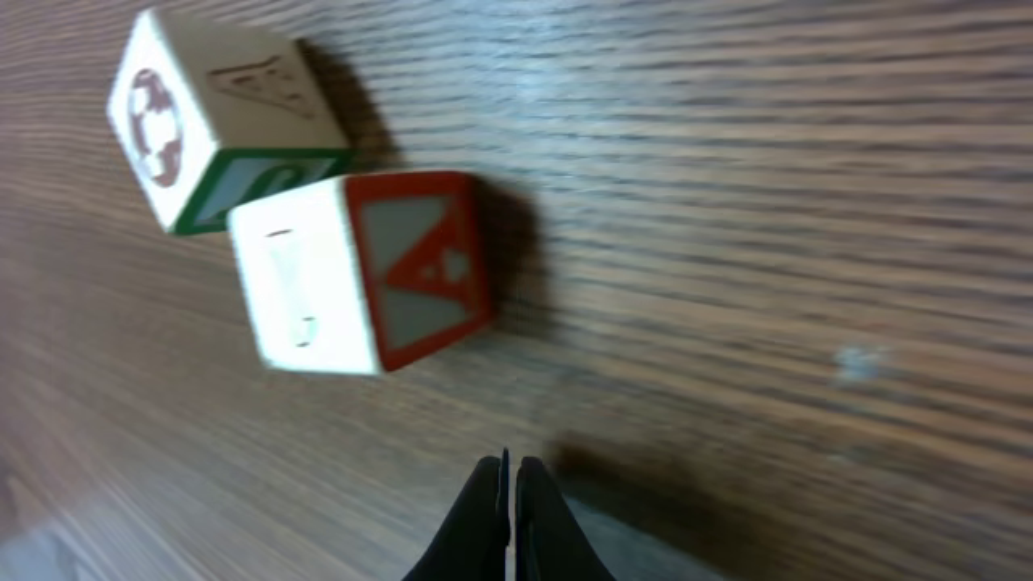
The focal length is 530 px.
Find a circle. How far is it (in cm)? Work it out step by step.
Location: (155, 126)
Edges: (150, 70), (161, 186)
Apparent size = √((161 - 150)² + (186 - 70)²) = 117 px
Actual size ≈ 2.1 cm
Depth = focal length × actual size / apparent size = 530 × 2.1 / 117 = 9.5 cm
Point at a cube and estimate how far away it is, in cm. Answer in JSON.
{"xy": [223, 123], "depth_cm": 9.0}
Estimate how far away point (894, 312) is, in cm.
6.5
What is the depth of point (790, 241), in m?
0.070
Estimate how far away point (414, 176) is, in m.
0.084
